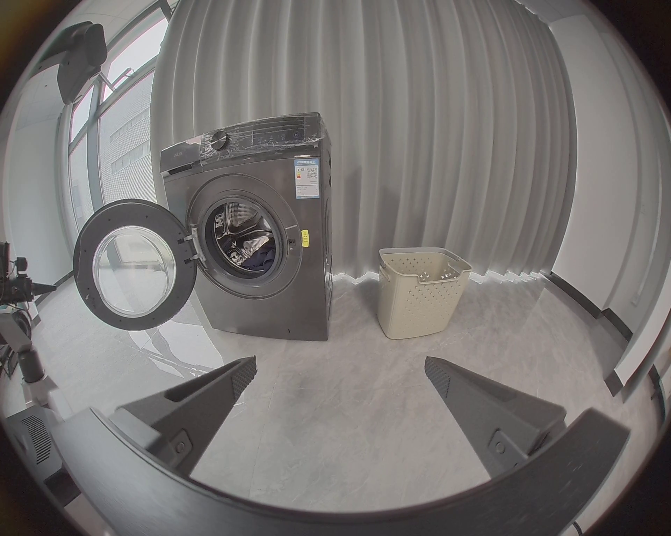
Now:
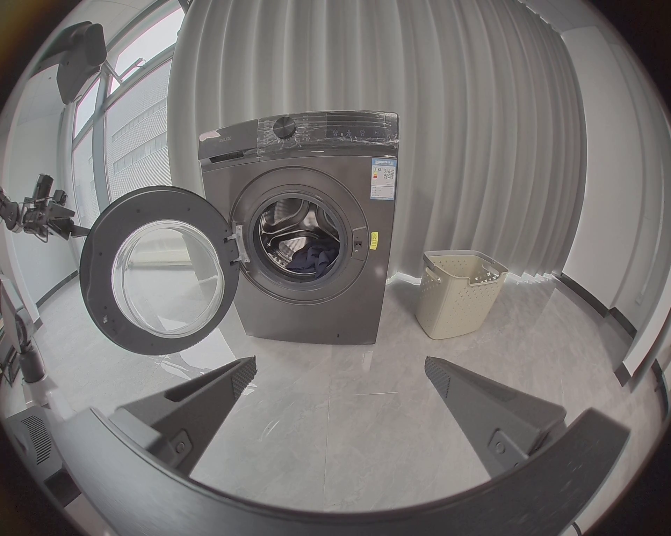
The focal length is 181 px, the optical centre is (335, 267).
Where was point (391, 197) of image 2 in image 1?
[316, 195]
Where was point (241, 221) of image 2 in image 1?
[195, 224]
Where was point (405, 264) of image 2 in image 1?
[375, 262]
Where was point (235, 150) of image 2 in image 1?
[185, 163]
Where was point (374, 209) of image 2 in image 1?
[301, 208]
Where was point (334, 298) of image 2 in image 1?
[278, 294]
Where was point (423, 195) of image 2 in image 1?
[389, 192]
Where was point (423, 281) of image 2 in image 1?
[379, 279]
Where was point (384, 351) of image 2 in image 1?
[336, 348]
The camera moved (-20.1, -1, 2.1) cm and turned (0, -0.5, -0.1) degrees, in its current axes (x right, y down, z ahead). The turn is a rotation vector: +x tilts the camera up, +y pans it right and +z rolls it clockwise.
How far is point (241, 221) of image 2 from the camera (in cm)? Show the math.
Same point in image 1: (195, 224)
Lens distortion: too large to triangulate
Estimated depth ≈ 53.0 cm
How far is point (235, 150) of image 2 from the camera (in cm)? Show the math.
Same point in image 1: (185, 163)
Lens distortion: too large to triangulate
Estimated depth ≈ 41.1 cm
